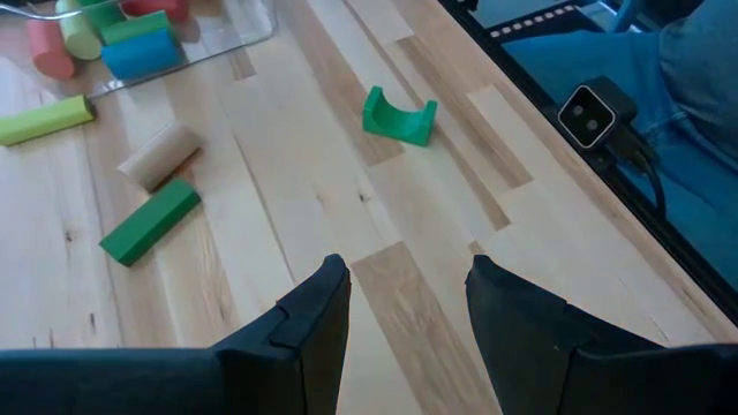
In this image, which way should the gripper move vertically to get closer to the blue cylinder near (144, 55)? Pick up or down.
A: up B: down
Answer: A
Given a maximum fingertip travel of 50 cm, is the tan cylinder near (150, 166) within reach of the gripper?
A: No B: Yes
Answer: B
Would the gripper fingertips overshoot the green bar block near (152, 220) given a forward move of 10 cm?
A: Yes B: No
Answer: B
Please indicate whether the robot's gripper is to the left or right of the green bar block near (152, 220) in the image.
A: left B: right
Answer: B
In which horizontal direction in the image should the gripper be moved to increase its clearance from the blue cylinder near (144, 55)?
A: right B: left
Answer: A
